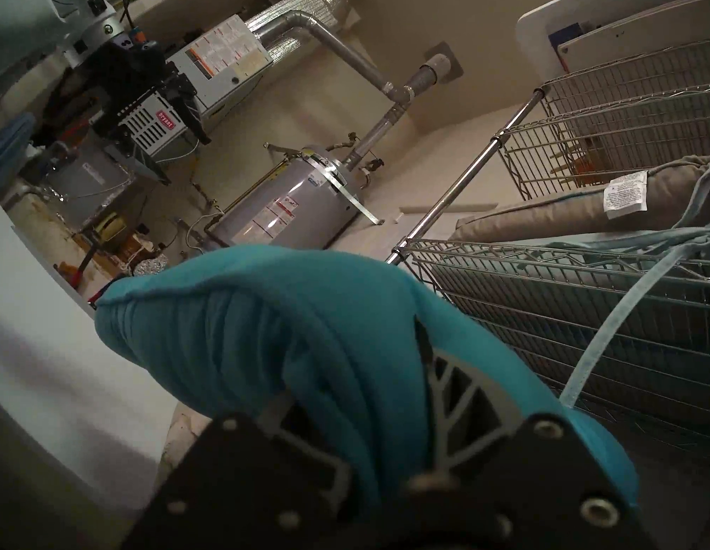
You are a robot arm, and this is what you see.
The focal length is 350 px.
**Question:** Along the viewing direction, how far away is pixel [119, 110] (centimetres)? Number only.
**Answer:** 35.5

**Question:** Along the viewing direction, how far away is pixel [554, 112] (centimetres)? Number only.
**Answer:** 84.8

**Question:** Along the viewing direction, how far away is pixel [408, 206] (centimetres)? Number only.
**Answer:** 217.8

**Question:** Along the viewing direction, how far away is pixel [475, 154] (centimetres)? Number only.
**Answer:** 210.0

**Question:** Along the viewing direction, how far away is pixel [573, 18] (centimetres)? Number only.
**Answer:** 67.1

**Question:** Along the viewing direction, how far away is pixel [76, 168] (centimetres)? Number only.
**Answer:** 167.6

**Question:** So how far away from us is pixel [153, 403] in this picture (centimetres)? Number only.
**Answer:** 63.9

